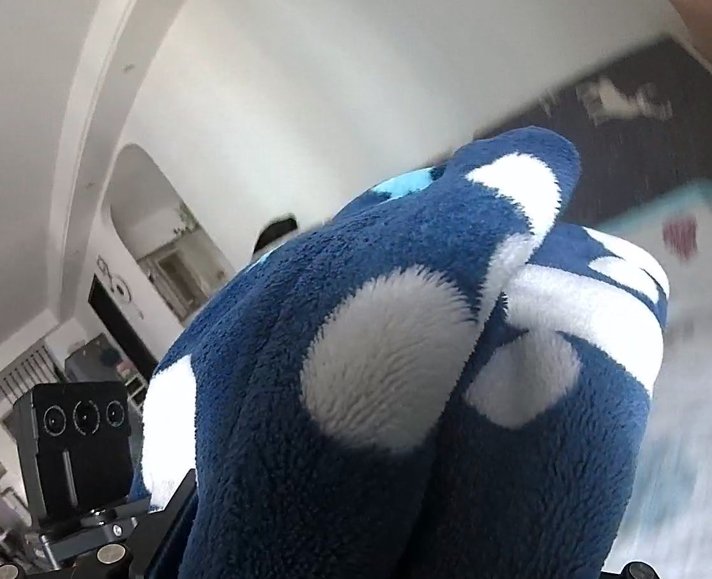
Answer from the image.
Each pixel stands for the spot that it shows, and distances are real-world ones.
Checking: how far is the point at (121,152) from the point at (110,356)? Tell me briefly. I get 2.54 m.
Would the point at (353,110) be more than 3 m from the camera in this shot? nope
What's the distance to the point at (60,112) from the camera position? Tell me briefly. It's about 1.67 m away.
